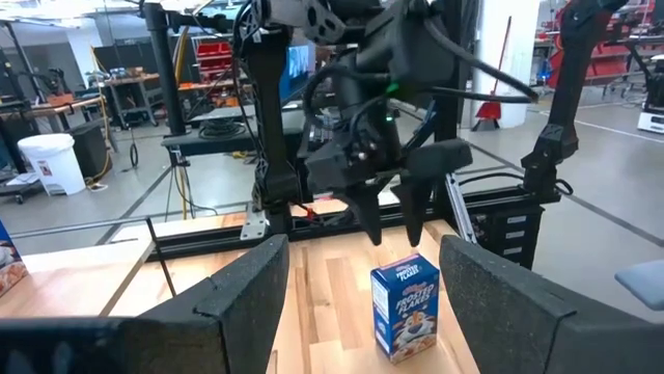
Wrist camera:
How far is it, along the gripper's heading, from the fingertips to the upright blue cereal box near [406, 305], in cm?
22.6 cm

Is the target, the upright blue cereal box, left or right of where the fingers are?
right

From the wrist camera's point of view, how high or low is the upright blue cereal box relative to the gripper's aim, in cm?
20.5 cm down

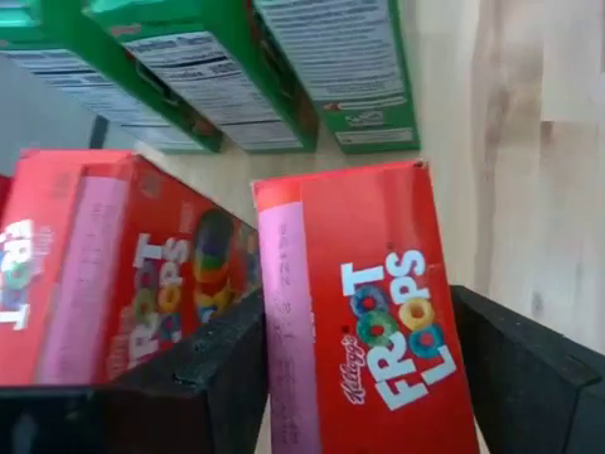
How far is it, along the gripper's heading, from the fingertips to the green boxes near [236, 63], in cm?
6.5 cm

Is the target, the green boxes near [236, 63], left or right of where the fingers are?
left

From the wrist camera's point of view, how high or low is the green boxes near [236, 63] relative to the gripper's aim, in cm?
6.2 cm up

